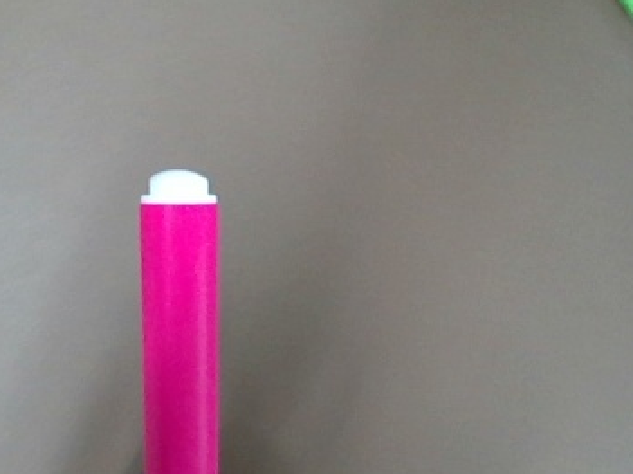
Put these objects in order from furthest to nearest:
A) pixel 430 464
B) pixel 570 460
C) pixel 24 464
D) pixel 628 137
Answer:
pixel 628 137
pixel 570 460
pixel 430 464
pixel 24 464

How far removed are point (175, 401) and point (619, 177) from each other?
389 millimetres

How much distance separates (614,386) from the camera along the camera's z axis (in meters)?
0.438

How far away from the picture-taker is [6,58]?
337mm

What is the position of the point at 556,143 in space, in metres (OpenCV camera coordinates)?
(0.141, -0.055, 0.441)

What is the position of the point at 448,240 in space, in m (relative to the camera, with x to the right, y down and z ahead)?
(0.073, 0.003, 0.410)

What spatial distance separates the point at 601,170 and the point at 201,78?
0.817ft

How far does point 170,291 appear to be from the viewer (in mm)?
131

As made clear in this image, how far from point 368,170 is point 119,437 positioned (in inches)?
7.72

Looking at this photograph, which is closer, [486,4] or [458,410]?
[458,410]

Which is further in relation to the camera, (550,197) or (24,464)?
(550,197)

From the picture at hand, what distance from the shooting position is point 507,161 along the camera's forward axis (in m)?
0.429

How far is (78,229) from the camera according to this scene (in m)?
0.340

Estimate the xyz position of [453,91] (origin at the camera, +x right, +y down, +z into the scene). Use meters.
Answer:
(0.077, -0.083, 0.421)

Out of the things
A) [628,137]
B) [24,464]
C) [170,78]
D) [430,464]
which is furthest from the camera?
[628,137]

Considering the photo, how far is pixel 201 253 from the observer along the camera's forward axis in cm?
13.2

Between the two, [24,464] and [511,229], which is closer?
[24,464]

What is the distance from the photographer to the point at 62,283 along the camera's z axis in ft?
1.099

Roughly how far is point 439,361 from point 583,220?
12.7 centimetres

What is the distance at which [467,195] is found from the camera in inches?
16.43

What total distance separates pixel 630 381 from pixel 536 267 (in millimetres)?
93

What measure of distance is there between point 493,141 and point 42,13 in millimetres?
260

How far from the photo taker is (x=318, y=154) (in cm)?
38.9
